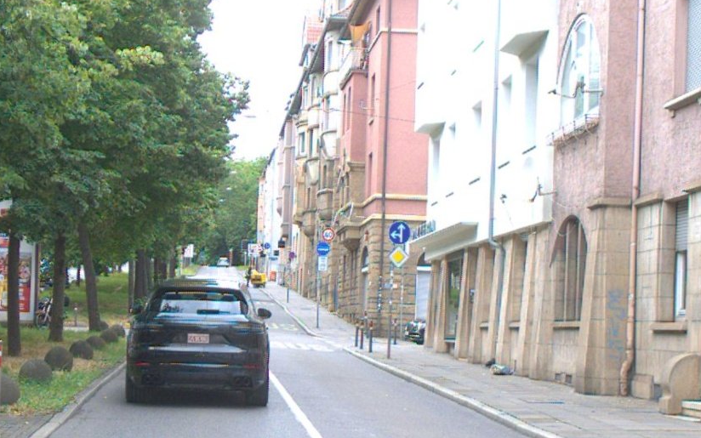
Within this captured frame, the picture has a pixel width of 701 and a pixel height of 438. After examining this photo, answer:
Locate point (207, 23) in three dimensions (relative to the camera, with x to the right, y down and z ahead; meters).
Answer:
(-2.72, -3.53, 26.14)

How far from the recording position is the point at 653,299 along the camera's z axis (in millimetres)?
23053

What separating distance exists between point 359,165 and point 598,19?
36666 mm

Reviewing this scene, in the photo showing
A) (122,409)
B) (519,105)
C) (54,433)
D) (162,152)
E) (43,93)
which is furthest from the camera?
(519,105)

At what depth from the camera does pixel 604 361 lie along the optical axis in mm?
23830

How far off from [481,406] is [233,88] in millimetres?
14355

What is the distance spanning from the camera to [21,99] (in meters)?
16.0

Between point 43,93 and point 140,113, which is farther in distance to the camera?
point 140,113

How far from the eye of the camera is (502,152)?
31879 mm

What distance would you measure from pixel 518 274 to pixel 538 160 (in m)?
3.36

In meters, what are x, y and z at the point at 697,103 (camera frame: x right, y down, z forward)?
(5.27, -1.67, 21.57)

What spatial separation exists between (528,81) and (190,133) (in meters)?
7.88

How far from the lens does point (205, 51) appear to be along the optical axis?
3164 cm

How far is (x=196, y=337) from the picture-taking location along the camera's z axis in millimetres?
17667

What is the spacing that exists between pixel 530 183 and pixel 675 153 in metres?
5.21

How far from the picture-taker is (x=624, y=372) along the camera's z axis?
77.4 feet

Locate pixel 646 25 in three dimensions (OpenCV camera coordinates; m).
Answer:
(5.04, -3.16, 24.24)

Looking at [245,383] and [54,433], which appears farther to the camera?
[245,383]

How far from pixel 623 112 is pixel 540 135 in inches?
158

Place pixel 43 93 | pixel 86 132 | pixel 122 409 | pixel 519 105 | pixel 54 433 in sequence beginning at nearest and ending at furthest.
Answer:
pixel 54 433 → pixel 43 93 → pixel 122 409 → pixel 86 132 → pixel 519 105

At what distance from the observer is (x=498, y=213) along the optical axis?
105ft

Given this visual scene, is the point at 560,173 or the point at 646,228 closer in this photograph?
the point at 646,228

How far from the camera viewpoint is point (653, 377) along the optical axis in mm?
22734
